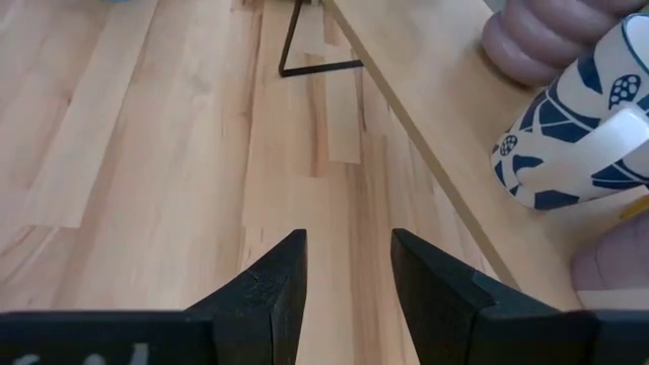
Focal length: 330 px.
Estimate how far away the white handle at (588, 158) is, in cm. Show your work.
Real size ≈ 1.8 cm
Edges: (579, 141), (597, 172)
Size in the image = √((597 - 579)² + (172 - 141)²) = 36 px
Depth = focal length × real size / size in the image = 330 × 1.8 / 36 = 16.5 cm
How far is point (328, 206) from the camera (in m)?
0.36
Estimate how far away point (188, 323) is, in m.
0.03
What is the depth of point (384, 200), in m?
0.39
